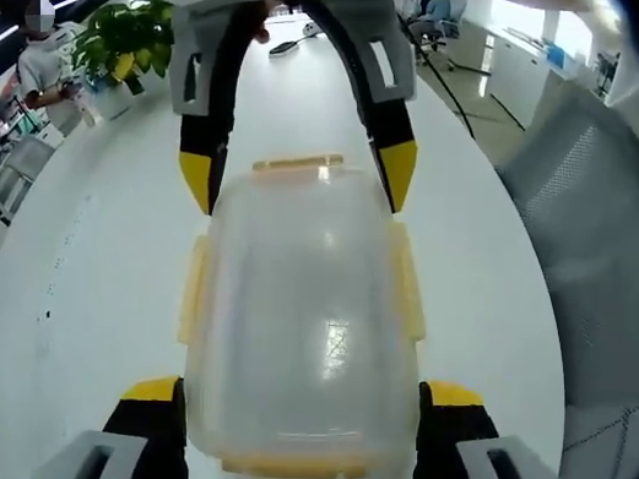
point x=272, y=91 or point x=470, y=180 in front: point x=470, y=180
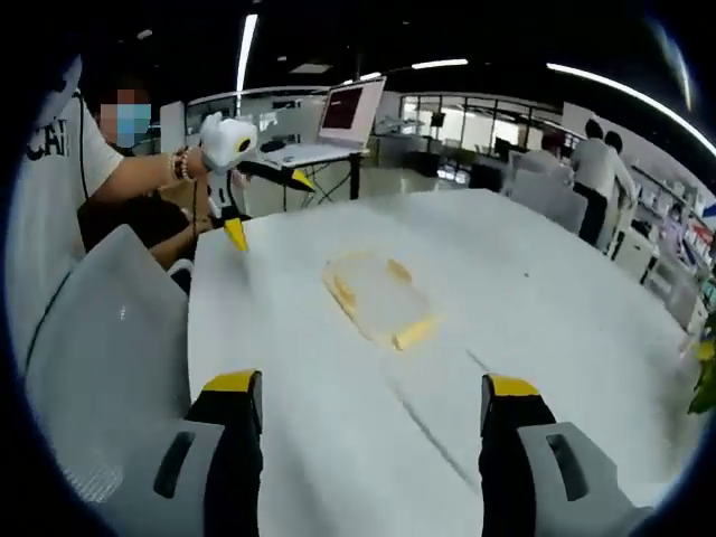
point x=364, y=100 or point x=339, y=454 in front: point x=339, y=454
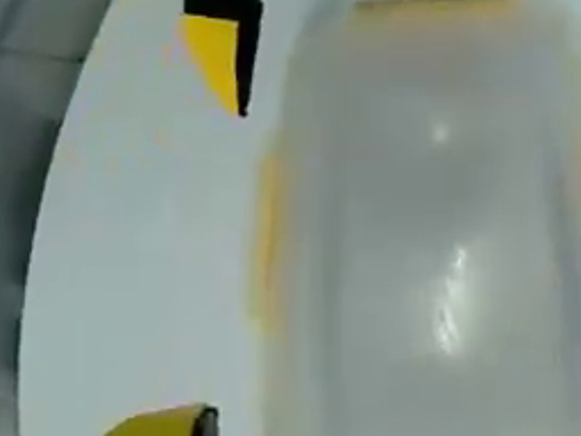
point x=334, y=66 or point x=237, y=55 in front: point x=237, y=55
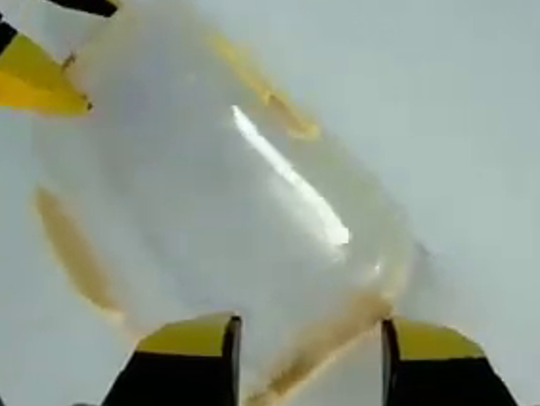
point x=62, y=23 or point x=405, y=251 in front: point x=405, y=251
